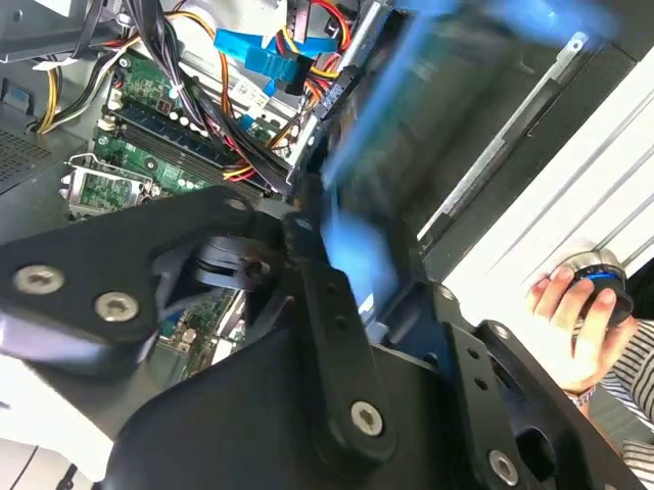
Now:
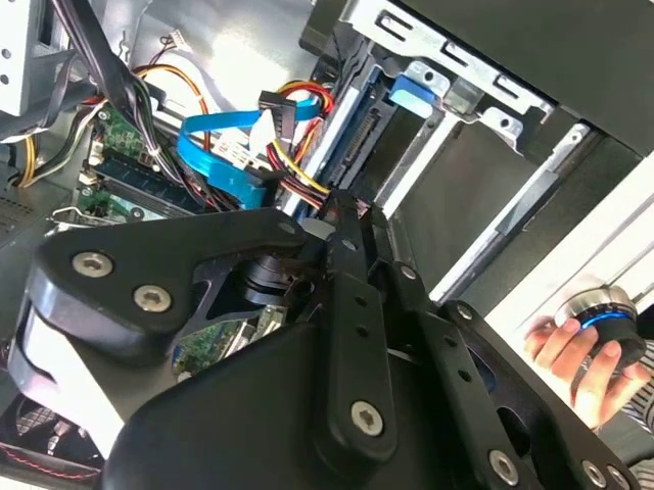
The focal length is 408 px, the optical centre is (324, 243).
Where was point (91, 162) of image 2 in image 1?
[110, 107]
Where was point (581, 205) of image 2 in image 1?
[581, 111]
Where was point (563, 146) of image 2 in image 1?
[565, 54]
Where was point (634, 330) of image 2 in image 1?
[623, 289]
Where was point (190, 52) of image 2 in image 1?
[210, 4]
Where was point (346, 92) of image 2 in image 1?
[370, 8]
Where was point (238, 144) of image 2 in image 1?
[256, 87]
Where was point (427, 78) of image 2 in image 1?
out of view
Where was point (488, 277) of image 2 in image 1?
[495, 184]
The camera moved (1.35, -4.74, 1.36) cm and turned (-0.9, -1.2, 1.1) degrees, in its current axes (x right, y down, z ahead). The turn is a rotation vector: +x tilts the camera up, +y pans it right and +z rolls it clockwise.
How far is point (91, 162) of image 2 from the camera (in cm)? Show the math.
Match in image 1: (110, 107)
Lens distortion: small
Corrected for the turn = (110, 107) rotated by (0.9, 1.2, -1.1) degrees = (117, 105)
Disparity in y = 105 - 162 = -57 px
Pixels from centre = 105 - 243 = -138 px
Depth = (focal length * move down - pixels from centre * move ahead) / disparity = (408 * (-4.74) - (-138) * 1.36) / (-57) = (-1933.92 - (-187.68)) / (-57) = -1746.24 / (-57) = 30.6 cm
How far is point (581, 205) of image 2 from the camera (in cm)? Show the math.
Match in image 1: (581, 111)
Lens distortion: small
Corrected for the turn = (581, 111) rotated by (0.9, 1.2, -1.1) degrees = (592, 97)
Disparity in y = 97 - 205 = -108 px
Pixels from centre = 97 - 243 = -146 px
Depth = (focal length * move down - pixels from centre * move ahead) / disparity = (408 * (-4.74) - (-146) * 1.36) / (-108) = (-1933.92 - (-198.56)) / (-108) = -1735.36 / (-108) = 16.1 cm
